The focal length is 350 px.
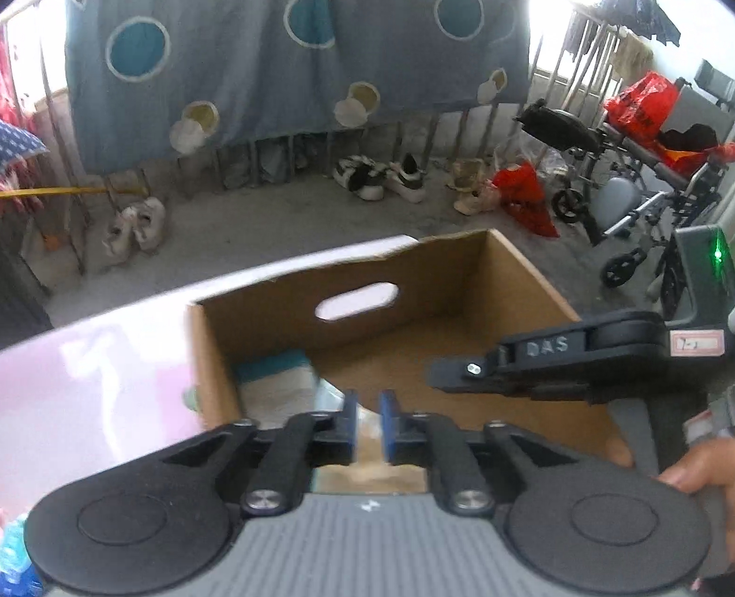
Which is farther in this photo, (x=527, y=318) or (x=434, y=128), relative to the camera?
(x=434, y=128)

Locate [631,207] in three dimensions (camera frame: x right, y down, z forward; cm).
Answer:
(81.7, -29.4, 82.8)

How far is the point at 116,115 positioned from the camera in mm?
800

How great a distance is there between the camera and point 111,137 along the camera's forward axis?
2.766 ft

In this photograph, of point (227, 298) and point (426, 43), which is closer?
point (227, 298)

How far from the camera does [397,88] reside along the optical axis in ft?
3.58

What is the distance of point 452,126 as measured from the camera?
52.57 inches

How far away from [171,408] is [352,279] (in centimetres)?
21.3

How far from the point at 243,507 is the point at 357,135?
1.38m

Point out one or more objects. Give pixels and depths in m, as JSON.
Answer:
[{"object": "wheelchair", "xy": [647, 183], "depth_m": 0.982}, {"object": "blue spotted blanket", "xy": [295, 66], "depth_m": 0.935}, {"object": "open cardboard box", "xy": [506, 287], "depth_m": 0.298}]

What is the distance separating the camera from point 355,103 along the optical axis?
1.10 m

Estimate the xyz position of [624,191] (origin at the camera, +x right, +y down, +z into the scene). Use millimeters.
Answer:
(807, -351, 845)

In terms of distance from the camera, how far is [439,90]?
113.7cm

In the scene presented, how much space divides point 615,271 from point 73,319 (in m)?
1.93

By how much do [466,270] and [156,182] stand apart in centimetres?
128.1

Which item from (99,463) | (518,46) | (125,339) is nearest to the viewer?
(99,463)

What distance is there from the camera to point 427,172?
1399 mm

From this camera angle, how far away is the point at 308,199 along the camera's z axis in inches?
48.61
